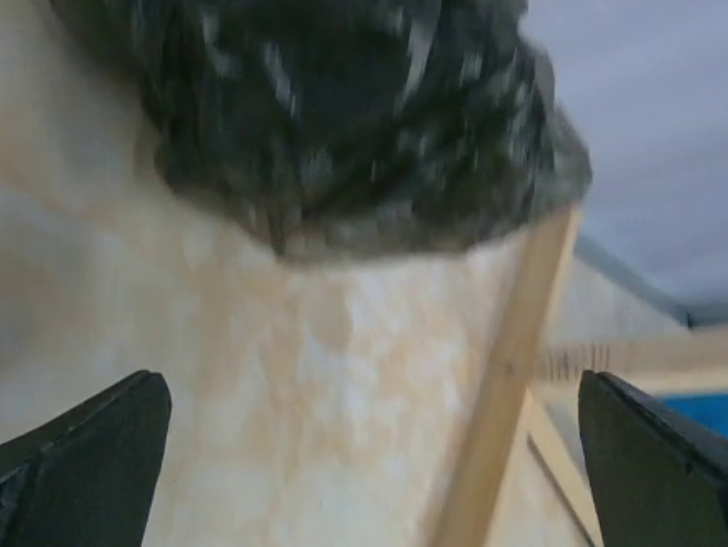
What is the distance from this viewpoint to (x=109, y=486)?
0.384 feet

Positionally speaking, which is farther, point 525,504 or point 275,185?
point 525,504

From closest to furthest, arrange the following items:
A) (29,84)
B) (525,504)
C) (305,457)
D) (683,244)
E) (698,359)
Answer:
(29,84) < (305,457) < (698,359) < (525,504) < (683,244)

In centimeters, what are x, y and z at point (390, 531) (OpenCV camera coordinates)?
(1.0, 9.5, 26.3)

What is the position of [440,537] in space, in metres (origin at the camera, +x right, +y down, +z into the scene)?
(0.031, 0.105, 0.283)

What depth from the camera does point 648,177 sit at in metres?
0.454

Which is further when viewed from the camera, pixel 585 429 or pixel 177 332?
pixel 177 332

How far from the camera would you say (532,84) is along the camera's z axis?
155 millimetres

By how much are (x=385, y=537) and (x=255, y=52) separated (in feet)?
0.609

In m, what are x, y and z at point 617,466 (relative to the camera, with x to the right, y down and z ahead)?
(0.045, 0.034, 0.125)

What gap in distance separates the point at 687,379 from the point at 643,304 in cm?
33.4

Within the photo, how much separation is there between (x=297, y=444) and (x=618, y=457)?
126 millimetres

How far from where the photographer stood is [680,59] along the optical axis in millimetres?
330

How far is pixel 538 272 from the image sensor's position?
1.254ft

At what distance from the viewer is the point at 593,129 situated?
39.1 cm

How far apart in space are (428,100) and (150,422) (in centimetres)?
8.4

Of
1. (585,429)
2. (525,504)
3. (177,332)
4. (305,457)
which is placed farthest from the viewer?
(525,504)

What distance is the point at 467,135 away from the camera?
0.153m

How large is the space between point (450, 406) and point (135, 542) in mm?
200

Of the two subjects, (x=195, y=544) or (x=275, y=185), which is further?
(x=195, y=544)

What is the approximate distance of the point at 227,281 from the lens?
0.712 ft

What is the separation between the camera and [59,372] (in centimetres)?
16.8

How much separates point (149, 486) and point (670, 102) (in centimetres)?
33.0
